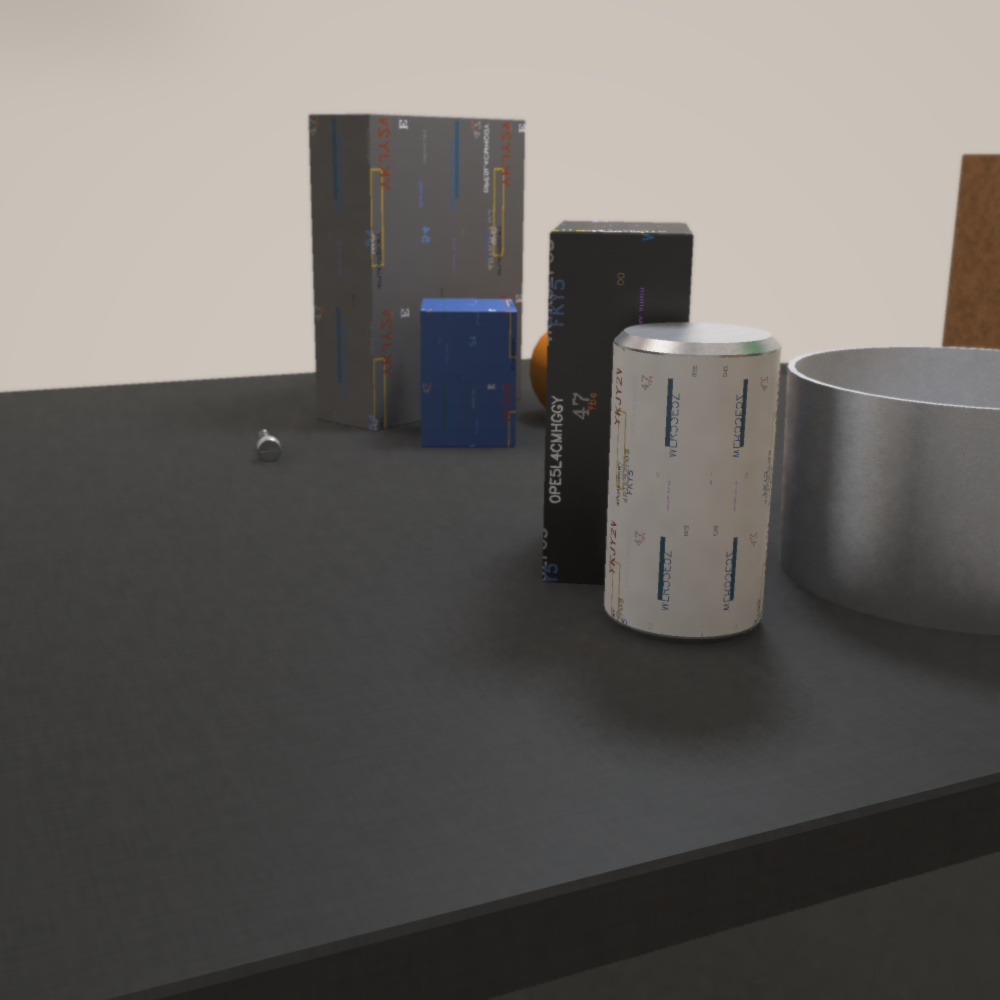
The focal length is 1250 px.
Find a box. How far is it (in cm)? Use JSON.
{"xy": [405, 247], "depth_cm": 86.7}
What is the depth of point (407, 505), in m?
0.697
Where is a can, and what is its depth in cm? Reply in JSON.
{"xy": [690, 479], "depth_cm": 48.3}
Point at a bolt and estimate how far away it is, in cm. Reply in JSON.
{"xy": [268, 447], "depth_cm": 78.6}
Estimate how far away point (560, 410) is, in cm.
55.3
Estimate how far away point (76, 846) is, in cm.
35.5
